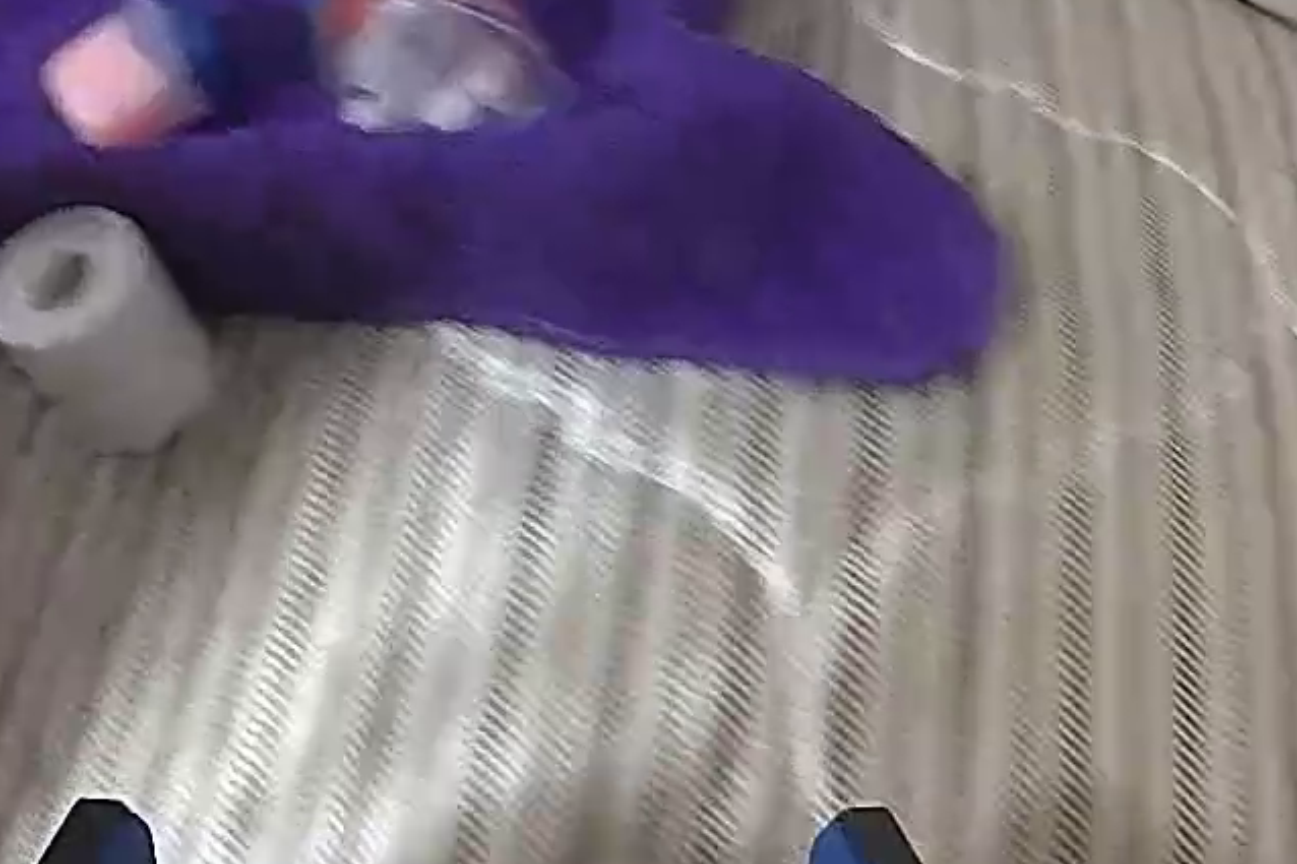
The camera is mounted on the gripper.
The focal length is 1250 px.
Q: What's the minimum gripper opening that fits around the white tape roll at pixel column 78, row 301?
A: roughly 2.7 cm
